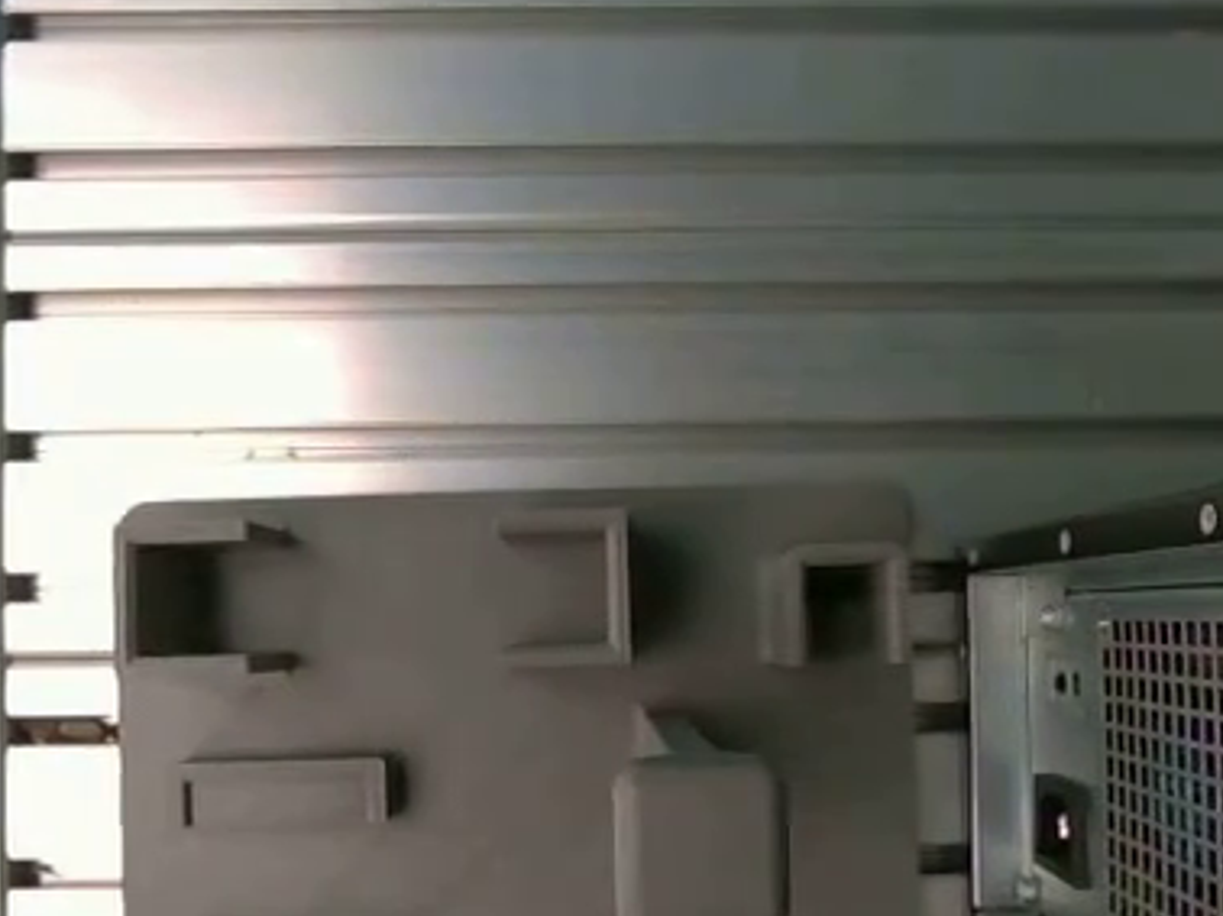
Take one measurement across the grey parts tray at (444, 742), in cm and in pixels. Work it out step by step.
Physical span ≈ 21.6 cm
Edges: (128, 846), (914, 826)
Span in pixels = √((914 - 128)² + (846 - 826)²) = 786 px
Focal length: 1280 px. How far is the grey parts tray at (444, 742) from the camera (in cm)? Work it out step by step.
Depth = focal length × physical span / span in pixels = 1280 × 21.6 / 786 = 35.2 cm
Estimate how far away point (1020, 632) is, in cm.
34.8
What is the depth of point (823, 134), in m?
0.364
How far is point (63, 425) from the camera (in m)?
0.358
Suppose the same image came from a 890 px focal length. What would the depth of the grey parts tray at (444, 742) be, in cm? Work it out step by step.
Depth = focal length × physical span / span in pixels = 890 × 21.6 / 786 = 24.5 cm
